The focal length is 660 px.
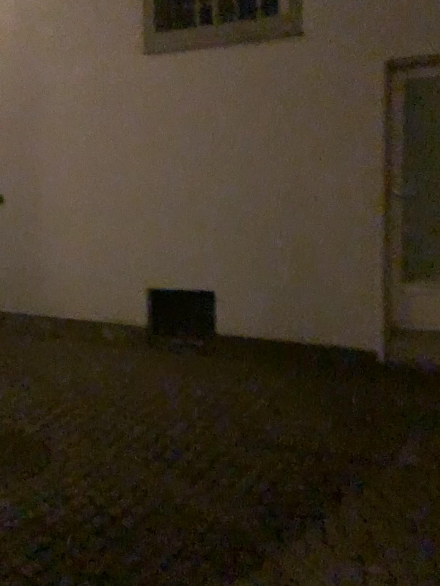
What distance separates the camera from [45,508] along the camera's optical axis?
3.00 meters

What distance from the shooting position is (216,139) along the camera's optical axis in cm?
489

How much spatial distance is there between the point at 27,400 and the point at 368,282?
2.44 metres

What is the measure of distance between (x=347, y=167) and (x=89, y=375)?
2.33 m

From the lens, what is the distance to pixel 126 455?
361 centimetres

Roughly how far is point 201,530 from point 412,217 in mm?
2806

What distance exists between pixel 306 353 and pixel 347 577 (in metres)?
2.39

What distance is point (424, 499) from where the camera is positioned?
310cm

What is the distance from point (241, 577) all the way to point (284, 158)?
301 centimetres

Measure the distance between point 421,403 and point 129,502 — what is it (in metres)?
1.98

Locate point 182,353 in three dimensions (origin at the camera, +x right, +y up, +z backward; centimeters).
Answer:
(-28, -45, -498)

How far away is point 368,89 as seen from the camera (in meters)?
4.44

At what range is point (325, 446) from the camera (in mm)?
3619

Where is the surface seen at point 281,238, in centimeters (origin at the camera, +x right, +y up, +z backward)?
(45, 40, -482)

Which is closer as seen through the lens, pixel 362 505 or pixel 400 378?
pixel 362 505

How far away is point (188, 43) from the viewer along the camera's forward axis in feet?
15.9

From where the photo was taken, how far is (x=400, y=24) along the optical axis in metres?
4.30

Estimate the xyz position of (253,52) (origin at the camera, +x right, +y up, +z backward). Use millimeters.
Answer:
(248, 1745, -4716)

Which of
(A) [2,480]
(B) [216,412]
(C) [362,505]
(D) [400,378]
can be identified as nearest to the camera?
(C) [362,505]

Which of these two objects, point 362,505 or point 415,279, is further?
point 415,279

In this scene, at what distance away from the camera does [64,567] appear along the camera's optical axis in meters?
2.53

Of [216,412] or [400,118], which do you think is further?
[400,118]

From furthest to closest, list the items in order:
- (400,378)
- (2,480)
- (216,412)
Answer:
(400,378)
(216,412)
(2,480)
